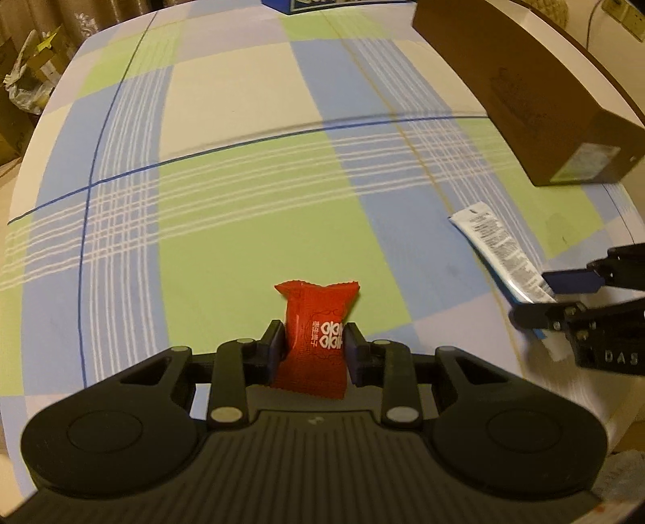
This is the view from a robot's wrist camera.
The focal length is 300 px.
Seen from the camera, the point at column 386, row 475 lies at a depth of 4.3 cm.
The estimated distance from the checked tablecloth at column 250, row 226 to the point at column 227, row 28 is 34.0 cm.
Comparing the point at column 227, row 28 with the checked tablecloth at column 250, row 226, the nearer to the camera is the checked tablecloth at column 250, row 226.
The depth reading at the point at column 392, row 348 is 10.0 cm.
